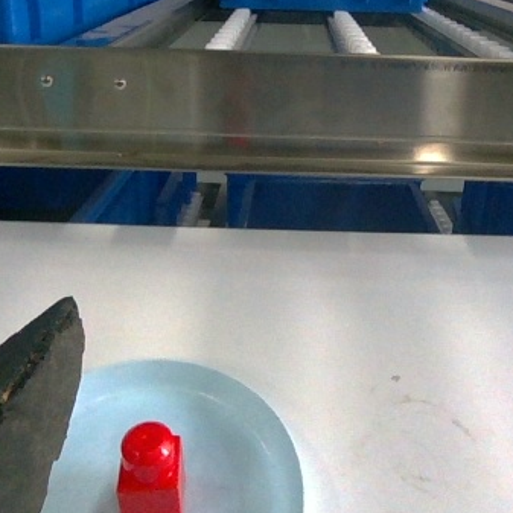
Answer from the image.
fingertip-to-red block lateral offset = 2.9 inches to the left
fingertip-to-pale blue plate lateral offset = 1.2 inches to the left
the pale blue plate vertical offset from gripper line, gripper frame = 9.9 inches down
